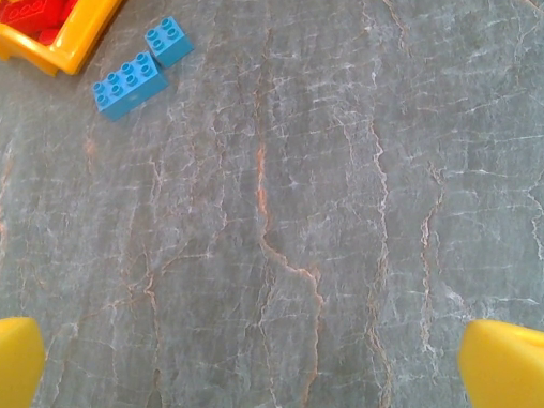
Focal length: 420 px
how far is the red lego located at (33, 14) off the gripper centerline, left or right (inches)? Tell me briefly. Should be 8.4 in left.
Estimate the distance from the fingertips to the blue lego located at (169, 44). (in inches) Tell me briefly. About 12.7 in straight-line.
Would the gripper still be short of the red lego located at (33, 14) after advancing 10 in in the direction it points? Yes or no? yes
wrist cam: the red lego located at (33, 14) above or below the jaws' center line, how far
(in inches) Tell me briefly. The red lego located at (33, 14) is 1.6 in up.
